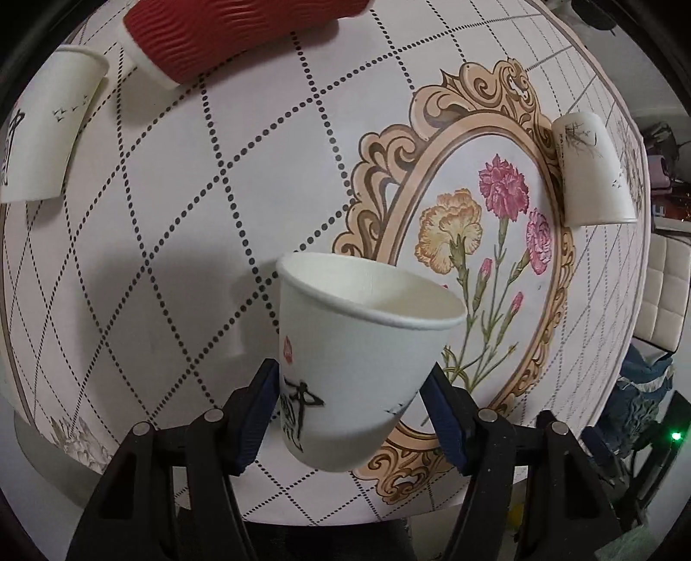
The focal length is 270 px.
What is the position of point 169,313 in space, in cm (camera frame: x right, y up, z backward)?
(-8.3, -1.0, -10.3)

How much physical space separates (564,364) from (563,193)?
153 mm

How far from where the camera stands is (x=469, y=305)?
0.450ft

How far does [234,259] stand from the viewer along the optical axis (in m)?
0.106

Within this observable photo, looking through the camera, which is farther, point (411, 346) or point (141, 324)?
point (141, 324)

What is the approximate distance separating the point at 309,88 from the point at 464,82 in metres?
0.095

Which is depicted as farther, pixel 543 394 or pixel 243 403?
pixel 543 394

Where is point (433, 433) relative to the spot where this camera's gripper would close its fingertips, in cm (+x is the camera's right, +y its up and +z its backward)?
(5.7, -5.9, -2.2)

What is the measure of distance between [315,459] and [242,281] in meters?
0.085

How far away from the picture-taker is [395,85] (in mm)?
104

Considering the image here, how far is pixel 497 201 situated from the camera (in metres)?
0.129

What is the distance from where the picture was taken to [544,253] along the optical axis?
147 millimetres

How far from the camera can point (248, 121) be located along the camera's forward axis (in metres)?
0.094

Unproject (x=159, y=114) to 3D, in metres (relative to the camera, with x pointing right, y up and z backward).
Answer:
(-0.091, 0.086, -0.081)

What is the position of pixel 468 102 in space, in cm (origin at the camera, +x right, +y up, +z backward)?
(7.0, 11.2, -11.4)

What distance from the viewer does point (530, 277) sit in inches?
5.74

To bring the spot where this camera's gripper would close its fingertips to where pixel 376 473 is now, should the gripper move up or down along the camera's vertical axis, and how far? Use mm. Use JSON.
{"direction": "down", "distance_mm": 87}

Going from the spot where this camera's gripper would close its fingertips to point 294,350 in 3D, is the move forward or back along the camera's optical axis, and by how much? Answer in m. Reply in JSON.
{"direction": "back", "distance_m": 0.047}

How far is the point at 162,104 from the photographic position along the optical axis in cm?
8.0

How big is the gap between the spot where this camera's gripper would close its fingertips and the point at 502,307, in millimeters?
99

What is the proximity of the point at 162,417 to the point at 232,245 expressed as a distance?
0.106m

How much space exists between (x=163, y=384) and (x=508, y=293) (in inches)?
8.01

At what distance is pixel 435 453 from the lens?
0.157 meters

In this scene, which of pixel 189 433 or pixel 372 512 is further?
pixel 372 512

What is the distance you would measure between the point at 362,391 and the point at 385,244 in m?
0.067

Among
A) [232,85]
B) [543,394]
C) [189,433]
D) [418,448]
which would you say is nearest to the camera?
[189,433]

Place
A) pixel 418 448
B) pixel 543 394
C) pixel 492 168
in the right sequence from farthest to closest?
pixel 543 394
pixel 418 448
pixel 492 168
